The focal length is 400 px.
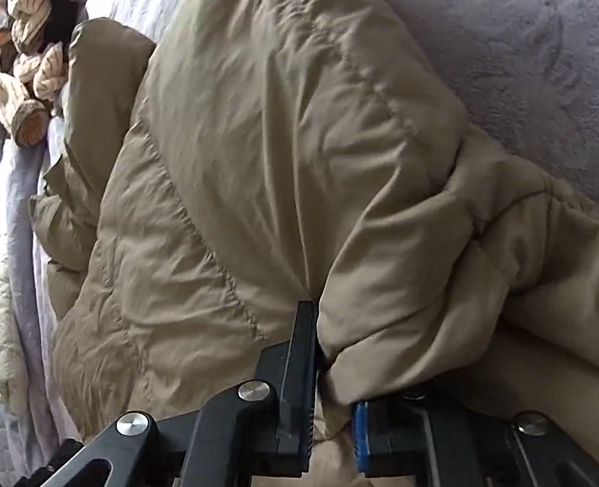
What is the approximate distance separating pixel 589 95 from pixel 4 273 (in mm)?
1008

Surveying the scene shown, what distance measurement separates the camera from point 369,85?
0.288 feet

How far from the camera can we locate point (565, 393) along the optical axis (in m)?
0.07

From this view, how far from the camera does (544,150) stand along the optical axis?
100mm

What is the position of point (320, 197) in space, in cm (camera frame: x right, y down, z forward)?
(0.5, -1.1, 9.9)

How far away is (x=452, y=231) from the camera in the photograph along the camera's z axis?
0.08 metres

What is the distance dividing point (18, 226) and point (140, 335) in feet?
2.53

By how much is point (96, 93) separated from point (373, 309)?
23.2cm

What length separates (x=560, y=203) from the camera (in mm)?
77

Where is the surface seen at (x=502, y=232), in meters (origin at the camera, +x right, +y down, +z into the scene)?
(0.044, -0.002, 0.078)

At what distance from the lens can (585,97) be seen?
0.289 feet

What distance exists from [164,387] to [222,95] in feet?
0.42

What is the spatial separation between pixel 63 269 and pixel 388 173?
36.0cm

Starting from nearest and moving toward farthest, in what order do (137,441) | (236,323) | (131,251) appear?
1. (137,441)
2. (236,323)
3. (131,251)

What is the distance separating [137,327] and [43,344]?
71.9 centimetres

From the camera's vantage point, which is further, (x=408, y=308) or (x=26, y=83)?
(x=26, y=83)

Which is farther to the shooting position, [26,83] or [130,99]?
[26,83]

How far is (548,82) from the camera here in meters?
0.10

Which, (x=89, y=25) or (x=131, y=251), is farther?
(x=89, y=25)

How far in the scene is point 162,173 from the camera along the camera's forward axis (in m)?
0.16

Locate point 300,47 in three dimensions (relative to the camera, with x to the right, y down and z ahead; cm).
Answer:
(0.0, -5.3, 9.8)

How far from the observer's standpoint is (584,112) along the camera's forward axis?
3.50 inches

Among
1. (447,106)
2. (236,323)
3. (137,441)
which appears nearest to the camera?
(137,441)
